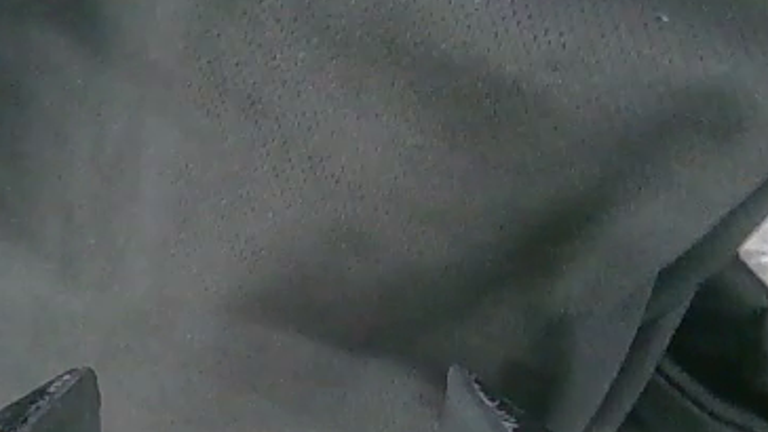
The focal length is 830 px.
How far ahead, along the approach direction, is the black cloth at 296,102 from the gripper fingers?

~47 mm.

